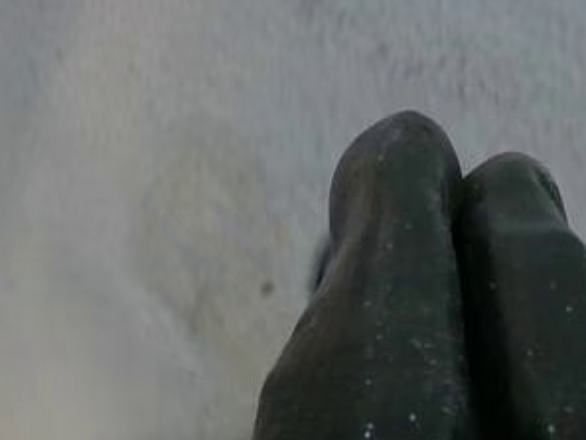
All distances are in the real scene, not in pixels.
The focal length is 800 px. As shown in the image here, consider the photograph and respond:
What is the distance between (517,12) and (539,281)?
100mm

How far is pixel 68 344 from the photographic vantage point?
10.13 inches

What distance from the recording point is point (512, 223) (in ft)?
0.246

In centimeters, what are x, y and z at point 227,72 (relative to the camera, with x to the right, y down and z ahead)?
(-1.6, -3.8, 20.4)

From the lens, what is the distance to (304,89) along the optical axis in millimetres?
190

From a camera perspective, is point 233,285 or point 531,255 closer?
point 531,255

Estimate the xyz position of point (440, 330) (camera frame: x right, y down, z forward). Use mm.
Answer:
(12, 9, 63)

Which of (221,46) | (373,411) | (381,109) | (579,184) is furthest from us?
(221,46)

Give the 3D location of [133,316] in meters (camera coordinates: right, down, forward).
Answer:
(-0.045, 0.027, 0.238)

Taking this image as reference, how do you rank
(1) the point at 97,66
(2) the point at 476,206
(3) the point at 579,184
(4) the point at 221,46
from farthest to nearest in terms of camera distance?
(1) the point at 97,66 → (4) the point at 221,46 → (3) the point at 579,184 → (2) the point at 476,206

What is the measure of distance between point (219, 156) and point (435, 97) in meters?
0.065

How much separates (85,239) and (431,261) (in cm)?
19.1

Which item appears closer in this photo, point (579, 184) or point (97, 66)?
point (579, 184)

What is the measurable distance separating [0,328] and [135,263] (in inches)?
2.79

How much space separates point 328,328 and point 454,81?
11.1 cm

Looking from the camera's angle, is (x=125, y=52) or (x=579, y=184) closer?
(x=579, y=184)

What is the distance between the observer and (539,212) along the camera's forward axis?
0.079 metres

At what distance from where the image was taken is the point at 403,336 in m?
0.062

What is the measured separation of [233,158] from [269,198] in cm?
1.5

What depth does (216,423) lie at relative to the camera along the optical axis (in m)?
0.223

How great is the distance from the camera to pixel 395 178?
3.28 inches

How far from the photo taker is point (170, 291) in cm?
22.7

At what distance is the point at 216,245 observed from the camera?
0.214 meters
